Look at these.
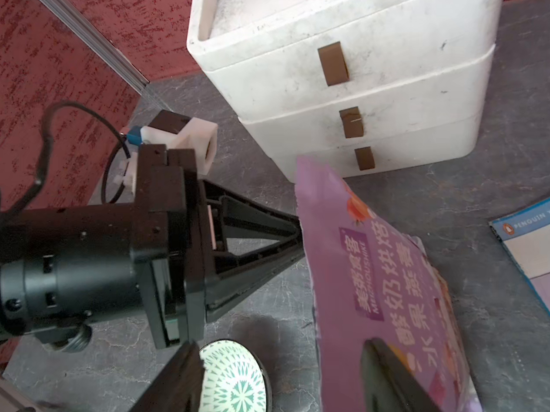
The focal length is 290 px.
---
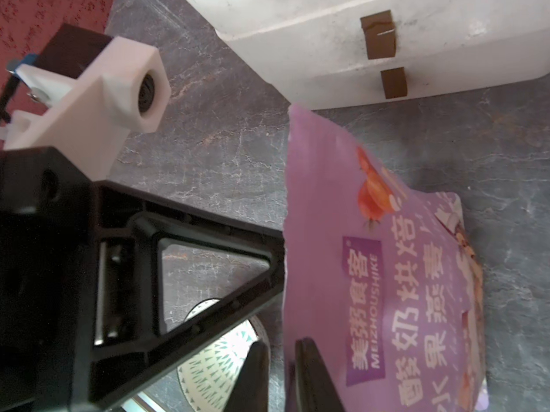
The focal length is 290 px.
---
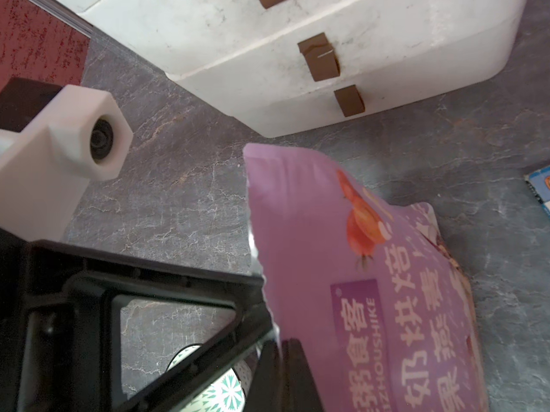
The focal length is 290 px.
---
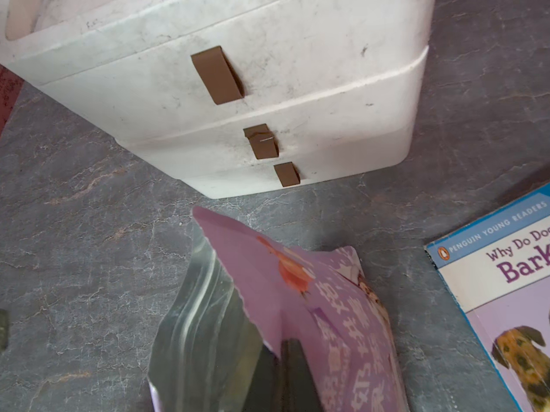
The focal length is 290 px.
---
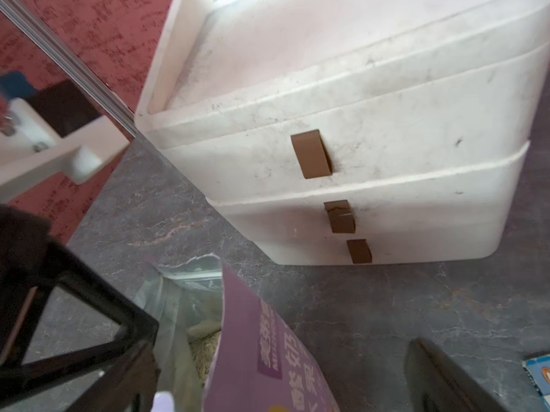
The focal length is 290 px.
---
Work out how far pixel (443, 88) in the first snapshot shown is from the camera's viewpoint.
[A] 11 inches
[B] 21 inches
A
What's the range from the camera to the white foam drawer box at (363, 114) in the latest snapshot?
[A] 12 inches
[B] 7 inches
B
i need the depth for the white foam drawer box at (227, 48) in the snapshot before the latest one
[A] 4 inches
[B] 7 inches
B
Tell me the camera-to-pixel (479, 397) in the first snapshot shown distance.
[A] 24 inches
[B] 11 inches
B
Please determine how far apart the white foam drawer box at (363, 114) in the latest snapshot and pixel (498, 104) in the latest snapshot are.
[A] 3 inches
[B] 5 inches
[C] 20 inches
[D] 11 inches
A
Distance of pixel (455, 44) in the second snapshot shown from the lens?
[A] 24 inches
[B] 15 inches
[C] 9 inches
C
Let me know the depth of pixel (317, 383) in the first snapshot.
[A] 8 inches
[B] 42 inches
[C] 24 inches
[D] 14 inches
D
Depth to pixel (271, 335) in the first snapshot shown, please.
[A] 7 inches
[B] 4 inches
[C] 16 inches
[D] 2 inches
C
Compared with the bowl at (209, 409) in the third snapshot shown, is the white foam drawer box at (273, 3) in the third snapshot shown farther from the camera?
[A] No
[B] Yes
A
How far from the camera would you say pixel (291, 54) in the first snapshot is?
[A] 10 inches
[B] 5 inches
A
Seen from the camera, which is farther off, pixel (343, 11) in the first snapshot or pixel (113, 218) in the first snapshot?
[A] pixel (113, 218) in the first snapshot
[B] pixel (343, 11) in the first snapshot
B
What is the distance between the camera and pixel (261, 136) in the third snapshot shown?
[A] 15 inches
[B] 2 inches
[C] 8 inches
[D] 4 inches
A
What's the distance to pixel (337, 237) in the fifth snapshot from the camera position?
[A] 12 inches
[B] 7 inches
A
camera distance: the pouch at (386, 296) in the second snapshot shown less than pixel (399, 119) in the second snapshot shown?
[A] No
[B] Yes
B
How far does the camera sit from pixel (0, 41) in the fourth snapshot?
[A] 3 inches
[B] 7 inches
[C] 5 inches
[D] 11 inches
B
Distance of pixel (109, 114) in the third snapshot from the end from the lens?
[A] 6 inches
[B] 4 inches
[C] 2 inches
A
